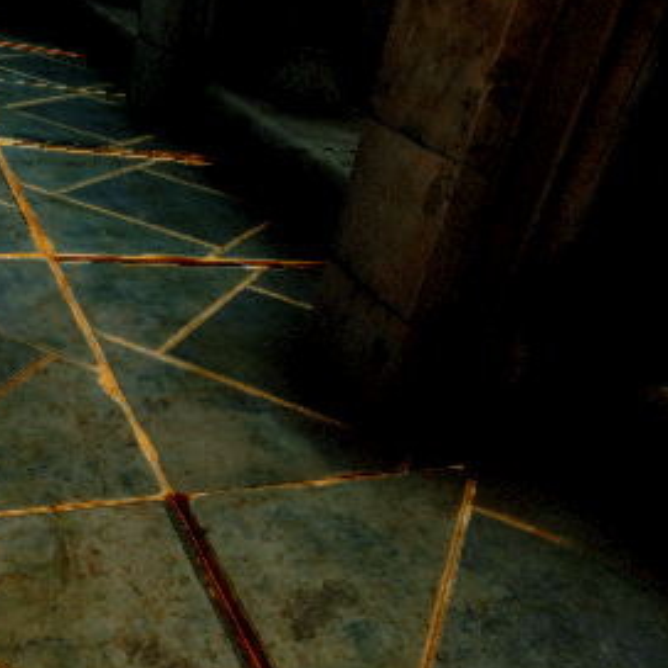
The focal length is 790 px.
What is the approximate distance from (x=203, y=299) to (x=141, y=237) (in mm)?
424

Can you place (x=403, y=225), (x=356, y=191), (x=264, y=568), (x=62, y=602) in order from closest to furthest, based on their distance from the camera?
(x=62, y=602), (x=264, y=568), (x=403, y=225), (x=356, y=191)

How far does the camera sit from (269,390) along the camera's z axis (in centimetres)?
186

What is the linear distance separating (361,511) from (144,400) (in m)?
0.54

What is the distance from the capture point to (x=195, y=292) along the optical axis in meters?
2.27

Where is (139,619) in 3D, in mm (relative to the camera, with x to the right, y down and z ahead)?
(-287, 422, 1101)

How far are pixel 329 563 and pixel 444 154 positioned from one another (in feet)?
2.58

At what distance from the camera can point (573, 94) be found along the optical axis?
4.82 ft

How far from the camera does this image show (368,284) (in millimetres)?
1755

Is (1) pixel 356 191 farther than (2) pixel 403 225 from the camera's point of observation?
Yes

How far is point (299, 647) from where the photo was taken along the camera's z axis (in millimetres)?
1144

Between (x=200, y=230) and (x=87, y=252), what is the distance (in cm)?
50

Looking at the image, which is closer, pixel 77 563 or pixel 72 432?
pixel 77 563

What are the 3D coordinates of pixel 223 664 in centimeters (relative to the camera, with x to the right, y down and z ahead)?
(-16, 47, 107)

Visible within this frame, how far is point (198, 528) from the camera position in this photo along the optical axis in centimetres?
133

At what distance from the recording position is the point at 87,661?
1.01 metres

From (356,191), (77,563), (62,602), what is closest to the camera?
(62,602)

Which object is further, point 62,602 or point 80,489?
point 80,489

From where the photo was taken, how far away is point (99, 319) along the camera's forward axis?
1.97m

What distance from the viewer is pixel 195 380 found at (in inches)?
71.5

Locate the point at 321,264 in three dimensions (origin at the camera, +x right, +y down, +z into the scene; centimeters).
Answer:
(-5, -22, 270)

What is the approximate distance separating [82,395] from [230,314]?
2.13 ft

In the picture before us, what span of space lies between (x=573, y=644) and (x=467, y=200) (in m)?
0.81
